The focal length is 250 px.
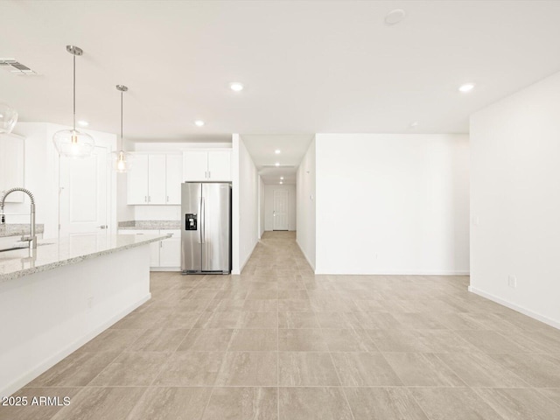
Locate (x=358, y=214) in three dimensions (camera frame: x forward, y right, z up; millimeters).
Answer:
(4938, 1568, -96)

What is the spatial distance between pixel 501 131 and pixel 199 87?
13.4 ft

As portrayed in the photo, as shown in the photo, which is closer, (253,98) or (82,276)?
(82,276)

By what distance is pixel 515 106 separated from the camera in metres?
3.21

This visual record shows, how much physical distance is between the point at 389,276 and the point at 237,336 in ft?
11.2

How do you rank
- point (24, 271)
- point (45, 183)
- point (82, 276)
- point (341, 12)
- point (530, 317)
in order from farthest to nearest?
point (45, 183)
point (530, 317)
point (82, 276)
point (341, 12)
point (24, 271)

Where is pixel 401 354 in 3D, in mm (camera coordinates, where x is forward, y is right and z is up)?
(2164, 1063, -1270)

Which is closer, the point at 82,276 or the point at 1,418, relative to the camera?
the point at 1,418

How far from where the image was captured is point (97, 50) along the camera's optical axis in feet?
7.48

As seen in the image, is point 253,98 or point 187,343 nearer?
point 187,343

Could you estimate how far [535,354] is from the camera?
2176 millimetres

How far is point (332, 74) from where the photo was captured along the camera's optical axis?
270 centimetres

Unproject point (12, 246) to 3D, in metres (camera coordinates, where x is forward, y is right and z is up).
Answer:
(2.91, -3.16, -0.43)

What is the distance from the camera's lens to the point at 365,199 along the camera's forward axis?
495cm

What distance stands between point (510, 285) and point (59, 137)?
5.50m

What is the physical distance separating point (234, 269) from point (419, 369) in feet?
11.7

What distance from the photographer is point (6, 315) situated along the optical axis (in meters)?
1.67

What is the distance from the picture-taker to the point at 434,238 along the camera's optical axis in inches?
192

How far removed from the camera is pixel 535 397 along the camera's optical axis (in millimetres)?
1672

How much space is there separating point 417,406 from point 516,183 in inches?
123

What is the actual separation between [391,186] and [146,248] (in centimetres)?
446

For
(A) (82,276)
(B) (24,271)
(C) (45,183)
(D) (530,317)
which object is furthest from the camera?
(C) (45,183)

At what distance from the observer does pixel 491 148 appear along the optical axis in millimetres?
3574
